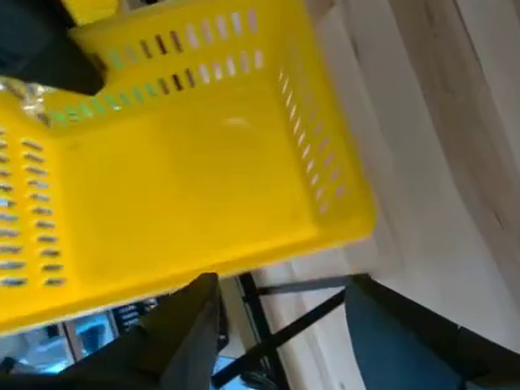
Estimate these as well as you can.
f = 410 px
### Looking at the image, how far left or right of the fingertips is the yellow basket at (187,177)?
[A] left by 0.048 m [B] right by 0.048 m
A

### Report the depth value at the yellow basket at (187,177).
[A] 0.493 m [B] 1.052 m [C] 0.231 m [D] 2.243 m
C

